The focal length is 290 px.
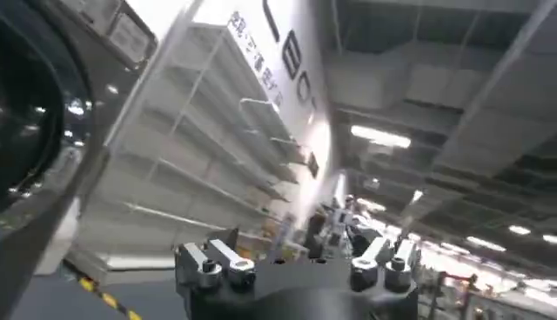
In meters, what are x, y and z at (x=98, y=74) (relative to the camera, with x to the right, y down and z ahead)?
(-0.477, -0.238, 0.744)

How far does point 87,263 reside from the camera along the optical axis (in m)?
1.652

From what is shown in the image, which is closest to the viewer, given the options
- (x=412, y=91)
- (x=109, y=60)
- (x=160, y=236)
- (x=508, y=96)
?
(x=109, y=60)

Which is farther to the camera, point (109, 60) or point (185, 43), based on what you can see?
point (185, 43)

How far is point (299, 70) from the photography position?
3.929 m

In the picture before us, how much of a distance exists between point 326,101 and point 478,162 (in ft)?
9.761

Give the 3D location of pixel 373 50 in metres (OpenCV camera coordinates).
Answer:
(1.483, -1.869, 4.636)

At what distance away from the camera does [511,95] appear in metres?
3.274

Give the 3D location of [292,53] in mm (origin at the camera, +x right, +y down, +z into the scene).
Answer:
(135, -1394, 3576)

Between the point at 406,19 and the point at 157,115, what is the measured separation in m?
3.578

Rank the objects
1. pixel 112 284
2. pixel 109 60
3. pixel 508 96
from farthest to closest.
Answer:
1. pixel 508 96
2. pixel 112 284
3. pixel 109 60

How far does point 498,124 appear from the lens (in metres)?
3.914

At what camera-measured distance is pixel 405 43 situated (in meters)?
4.292

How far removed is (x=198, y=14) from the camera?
1.896 meters

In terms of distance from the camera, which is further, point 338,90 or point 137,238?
point 338,90

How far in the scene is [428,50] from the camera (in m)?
4.125

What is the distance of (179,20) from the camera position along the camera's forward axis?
182.8 cm

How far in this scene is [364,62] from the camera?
451.0 centimetres

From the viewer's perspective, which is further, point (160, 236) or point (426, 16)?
point (426, 16)

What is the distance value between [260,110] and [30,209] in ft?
7.829

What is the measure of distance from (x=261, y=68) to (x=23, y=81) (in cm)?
259.3

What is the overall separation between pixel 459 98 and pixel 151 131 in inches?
178.43

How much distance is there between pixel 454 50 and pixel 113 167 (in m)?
4.394
